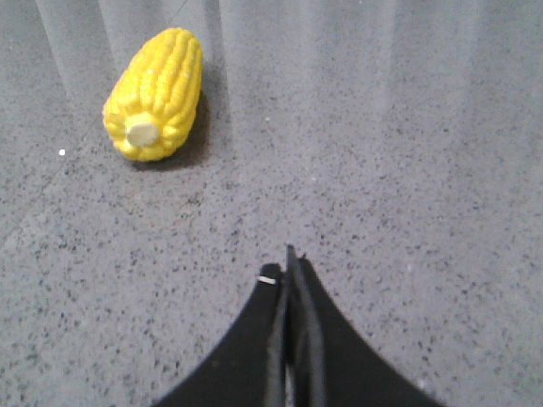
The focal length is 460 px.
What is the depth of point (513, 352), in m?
0.163
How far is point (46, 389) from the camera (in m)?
0.156
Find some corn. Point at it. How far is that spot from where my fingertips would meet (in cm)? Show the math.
Where the fingertips would meet: pixel (292, 297), depth ≈ 11.7 cm
Corn: pixel (150, 105), depth ≈ 24.8 cm
Forward = object depth − fingertip depth = 24.8 − 11.7 = 13.1 cm
Right of the fingertips ≈ -7.3 cm
Down from the fingertips ≈ -6.7 cm
Straight-line distance = √(forward² + right² + down²) = √(13.1² + (-7.3)² + (-6.7)²) = 16.4 cm
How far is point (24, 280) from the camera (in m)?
0.198
